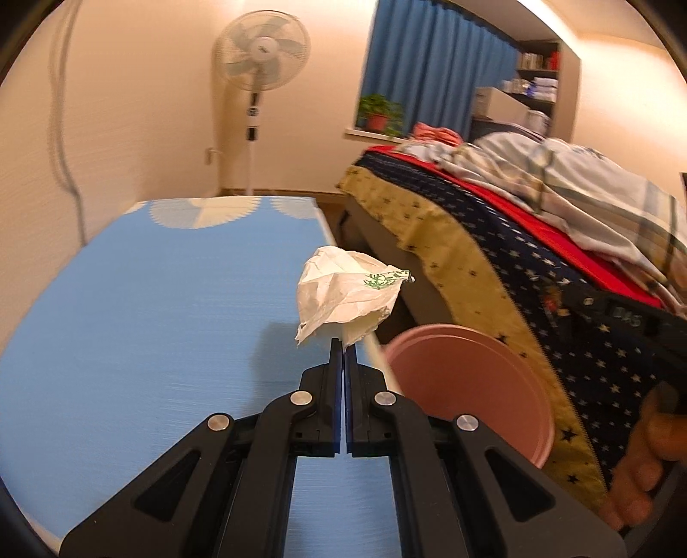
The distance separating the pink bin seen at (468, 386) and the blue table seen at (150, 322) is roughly 46.0 cm.
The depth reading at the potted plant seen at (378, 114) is 157.6 cm.
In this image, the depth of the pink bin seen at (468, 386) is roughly 37.6 cm.
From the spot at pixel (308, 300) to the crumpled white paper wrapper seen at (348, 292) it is 2.9 cm.
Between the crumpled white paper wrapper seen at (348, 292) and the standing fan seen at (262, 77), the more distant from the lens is the standing fan.
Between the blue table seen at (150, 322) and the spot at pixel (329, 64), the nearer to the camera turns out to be the blue table seen at (150, 322).
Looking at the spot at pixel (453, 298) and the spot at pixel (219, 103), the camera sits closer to the spot at pixel (453, 298).
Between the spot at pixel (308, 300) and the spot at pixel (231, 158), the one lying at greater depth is the spot at pixel (231, 158).
